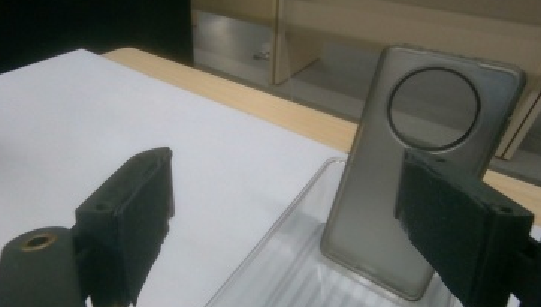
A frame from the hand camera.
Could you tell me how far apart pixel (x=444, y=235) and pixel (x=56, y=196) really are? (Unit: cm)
Approximately 33.3 cm.
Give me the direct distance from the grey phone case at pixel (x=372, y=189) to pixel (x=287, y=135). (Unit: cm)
The distance is about 17.8 cm.
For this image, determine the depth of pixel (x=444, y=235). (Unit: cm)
Roughly 8.2 cm.
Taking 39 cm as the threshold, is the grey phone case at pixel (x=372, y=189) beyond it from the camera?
No.
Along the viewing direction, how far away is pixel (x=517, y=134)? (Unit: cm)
Around 142.2 cm.
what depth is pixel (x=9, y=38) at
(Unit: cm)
105.2 cm, roughly.
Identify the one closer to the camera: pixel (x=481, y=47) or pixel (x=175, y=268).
That would be pixel (x=175, y=268).
